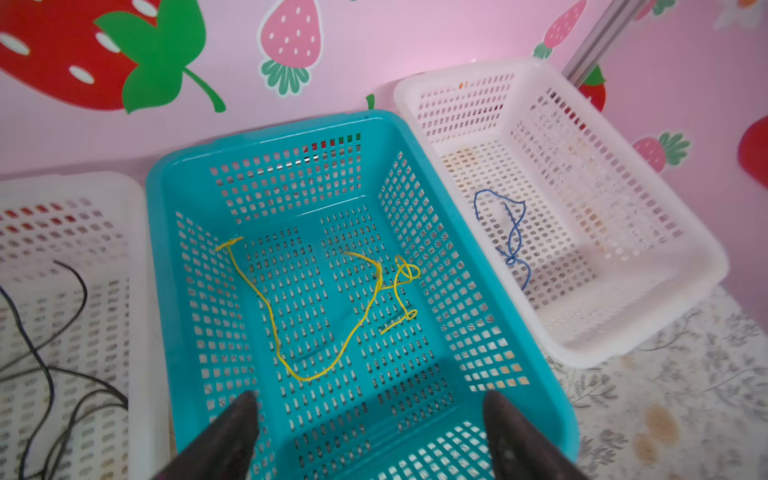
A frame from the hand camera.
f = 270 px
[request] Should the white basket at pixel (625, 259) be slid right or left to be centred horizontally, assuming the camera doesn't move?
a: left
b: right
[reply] a
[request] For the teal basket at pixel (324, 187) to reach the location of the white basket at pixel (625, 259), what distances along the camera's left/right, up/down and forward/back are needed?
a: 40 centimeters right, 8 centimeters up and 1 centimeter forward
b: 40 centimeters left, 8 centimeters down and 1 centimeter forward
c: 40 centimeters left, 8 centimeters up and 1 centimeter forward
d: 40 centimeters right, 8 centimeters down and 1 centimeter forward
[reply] d
